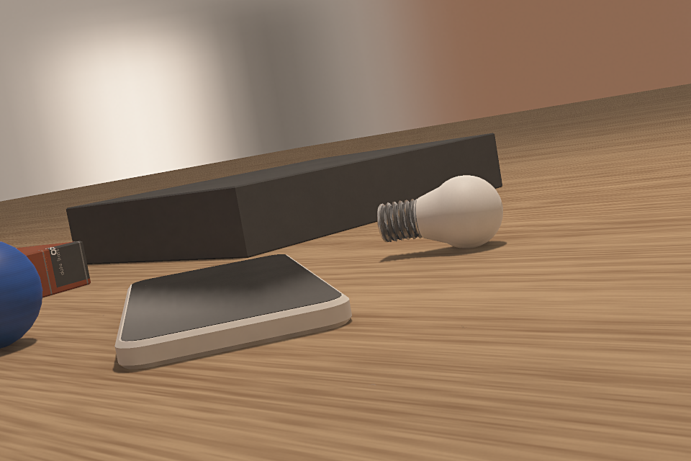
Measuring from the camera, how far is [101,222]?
1.888ft

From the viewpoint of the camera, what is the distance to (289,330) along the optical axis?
0.876 ft

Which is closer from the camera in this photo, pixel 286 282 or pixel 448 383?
pixel 448 383

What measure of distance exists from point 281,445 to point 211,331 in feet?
0.304

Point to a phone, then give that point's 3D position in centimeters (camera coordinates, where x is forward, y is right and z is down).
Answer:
(224, 310), at (28.4, -3.7, 2.4)

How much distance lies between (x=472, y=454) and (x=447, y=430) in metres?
0.014

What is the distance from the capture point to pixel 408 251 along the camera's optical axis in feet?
1.334

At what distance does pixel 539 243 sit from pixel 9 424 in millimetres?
215

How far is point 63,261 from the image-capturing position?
0.474 m

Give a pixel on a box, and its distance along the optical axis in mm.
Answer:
(273, 203), 497 mm

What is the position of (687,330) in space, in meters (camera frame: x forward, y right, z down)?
(0.205, 0.075, 0.022)

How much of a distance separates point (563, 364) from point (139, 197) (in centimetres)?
39.8

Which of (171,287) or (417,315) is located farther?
(171,287)

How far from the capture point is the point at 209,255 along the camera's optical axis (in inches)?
19.89

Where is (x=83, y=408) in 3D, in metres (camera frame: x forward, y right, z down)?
(0.229, -0.064, 0.043)

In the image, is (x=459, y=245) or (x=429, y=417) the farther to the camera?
(x=459, y=245)

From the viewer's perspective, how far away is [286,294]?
295mm

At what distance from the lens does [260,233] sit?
1.604 ft

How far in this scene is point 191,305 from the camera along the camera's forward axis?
305 mm
